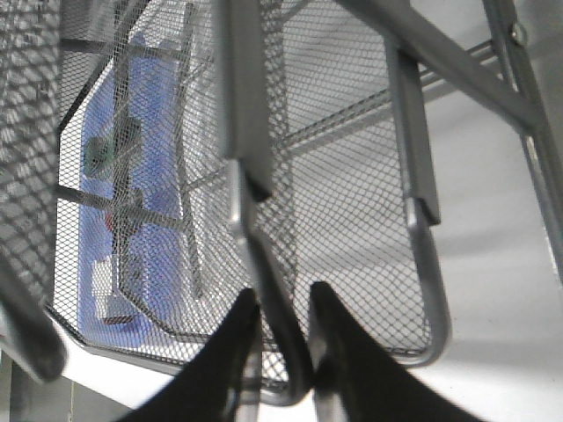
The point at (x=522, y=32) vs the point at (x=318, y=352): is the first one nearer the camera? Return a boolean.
False
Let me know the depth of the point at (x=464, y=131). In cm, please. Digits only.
19.5
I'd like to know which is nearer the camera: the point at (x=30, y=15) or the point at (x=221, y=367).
point at (x=221, y=367)
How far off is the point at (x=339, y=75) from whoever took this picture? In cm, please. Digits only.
24.3
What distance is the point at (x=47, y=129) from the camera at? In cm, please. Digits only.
13.9
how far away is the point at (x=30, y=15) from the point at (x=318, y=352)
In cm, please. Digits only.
15.8
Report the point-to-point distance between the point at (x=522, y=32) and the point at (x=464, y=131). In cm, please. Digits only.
4.4
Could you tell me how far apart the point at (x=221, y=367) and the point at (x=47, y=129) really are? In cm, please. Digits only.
10.3
